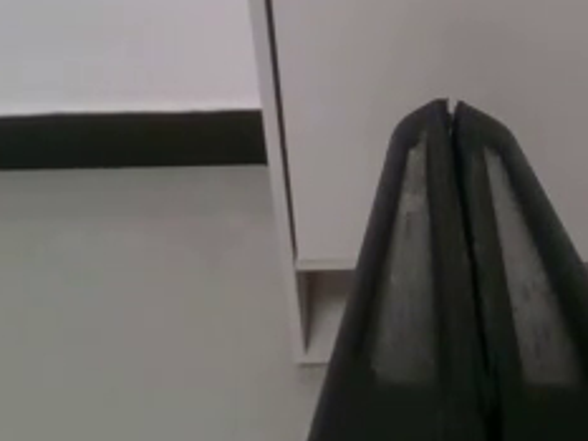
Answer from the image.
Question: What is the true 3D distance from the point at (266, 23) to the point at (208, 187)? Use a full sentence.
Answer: The vector from the point at (266, 23) to the point at (208, 187) has a length of 49.3 cm.

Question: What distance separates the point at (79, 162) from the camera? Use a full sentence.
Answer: The point at (79, 162) is at a depth of 102.6 cm.

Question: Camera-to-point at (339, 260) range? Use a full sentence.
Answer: The estimated depth of the point at (339, 260) from the camera is 70.0 cm.

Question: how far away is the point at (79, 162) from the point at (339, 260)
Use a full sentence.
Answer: As the crow flies, the point at (339, 260) to the point at (79, 162) is 45.3 cm.

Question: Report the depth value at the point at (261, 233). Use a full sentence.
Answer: Relative to the camera, the point at (261, 233) sits at a depth of 94.4 cm.

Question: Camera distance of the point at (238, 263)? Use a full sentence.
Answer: The scene depth at the point at (238, 263) is 92.8 cm.

